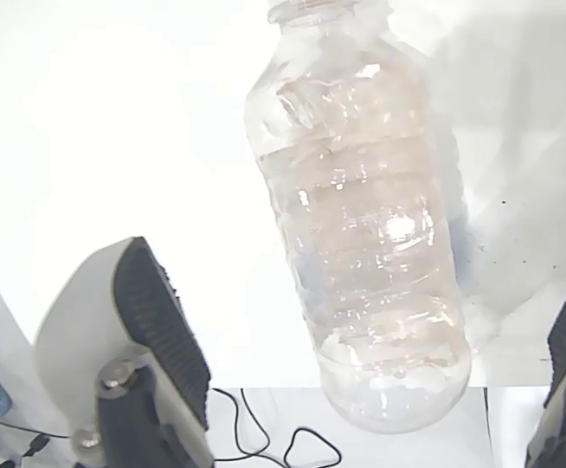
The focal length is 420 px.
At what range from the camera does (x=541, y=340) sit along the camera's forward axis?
18.4cm

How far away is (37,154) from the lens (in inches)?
9.93

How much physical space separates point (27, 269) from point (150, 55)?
0.170 meters

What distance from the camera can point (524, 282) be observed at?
0.177 metres

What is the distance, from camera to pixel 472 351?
200 mm

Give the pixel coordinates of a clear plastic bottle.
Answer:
(357,209)

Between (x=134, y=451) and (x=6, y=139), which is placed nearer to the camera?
(x=134, y=451)

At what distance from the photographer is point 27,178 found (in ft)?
0.859

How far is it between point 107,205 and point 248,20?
12.9 centimetres

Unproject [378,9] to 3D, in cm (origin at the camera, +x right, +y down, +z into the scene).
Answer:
(3.7, -8.9, 16.1)

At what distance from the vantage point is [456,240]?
0.183m

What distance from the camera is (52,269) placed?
0.285 m

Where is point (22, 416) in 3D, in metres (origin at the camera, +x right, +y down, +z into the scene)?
(-0.879, 0.618, 1.521)

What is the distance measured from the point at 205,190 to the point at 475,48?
14.2 centimetres

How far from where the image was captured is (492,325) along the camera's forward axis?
19.2 centimetres

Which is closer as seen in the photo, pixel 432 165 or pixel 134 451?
pixel 134 451

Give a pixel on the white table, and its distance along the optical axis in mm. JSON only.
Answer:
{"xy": [47, 7], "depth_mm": 215}

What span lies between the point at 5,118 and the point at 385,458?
3.650ft

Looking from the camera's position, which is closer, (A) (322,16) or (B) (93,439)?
(B) (93,439)
